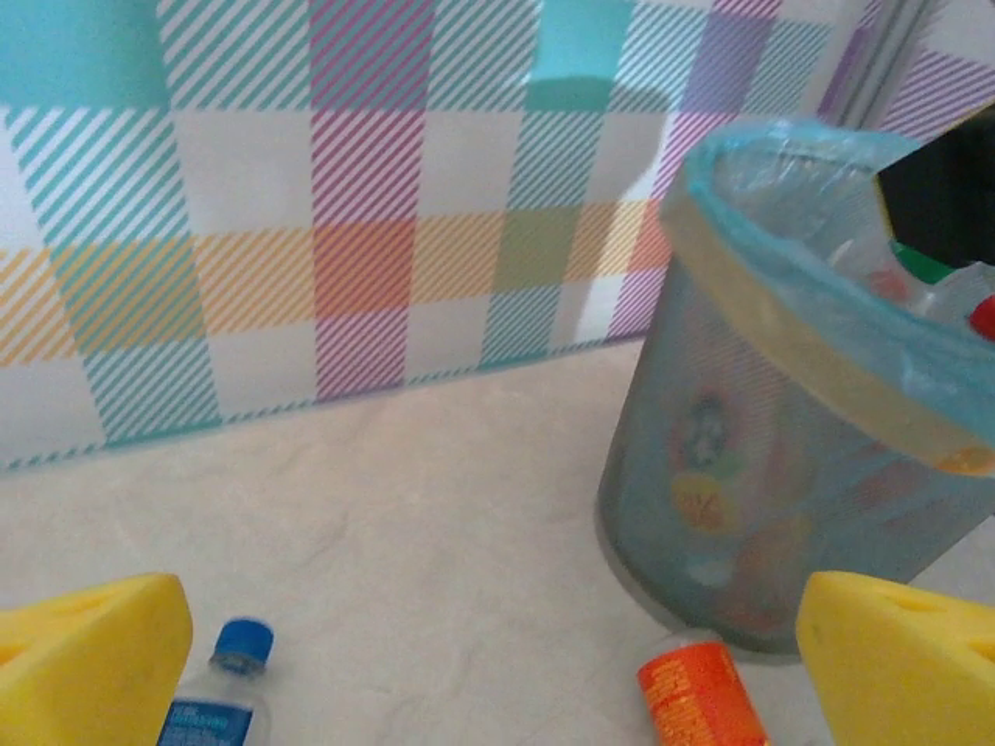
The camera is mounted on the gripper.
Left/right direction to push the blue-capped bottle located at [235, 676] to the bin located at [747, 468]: right.
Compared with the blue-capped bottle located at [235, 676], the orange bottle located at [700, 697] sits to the right in the photo.
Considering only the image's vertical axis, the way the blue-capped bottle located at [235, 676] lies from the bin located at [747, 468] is down.
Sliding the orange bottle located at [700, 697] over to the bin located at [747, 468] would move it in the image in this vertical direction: up.
